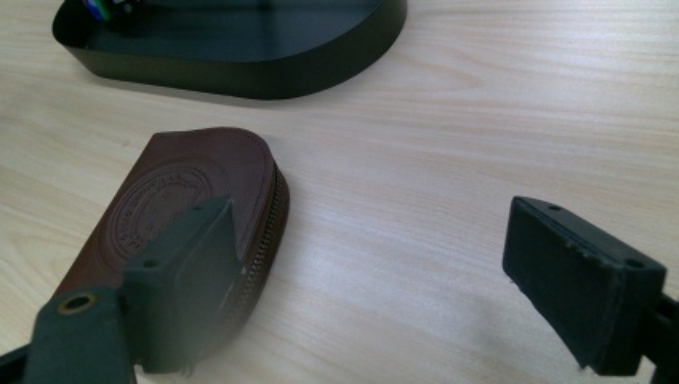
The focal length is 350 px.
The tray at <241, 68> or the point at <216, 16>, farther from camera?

The point at <216, 16>.

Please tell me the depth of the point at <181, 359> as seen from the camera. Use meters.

About 0.069 m.

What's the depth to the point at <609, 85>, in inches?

About 6.6 in.

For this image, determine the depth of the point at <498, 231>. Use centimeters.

About 14.5 cm.

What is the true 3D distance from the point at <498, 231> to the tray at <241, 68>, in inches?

About 6.3 in.

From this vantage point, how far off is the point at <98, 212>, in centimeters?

About 20.1 cm.

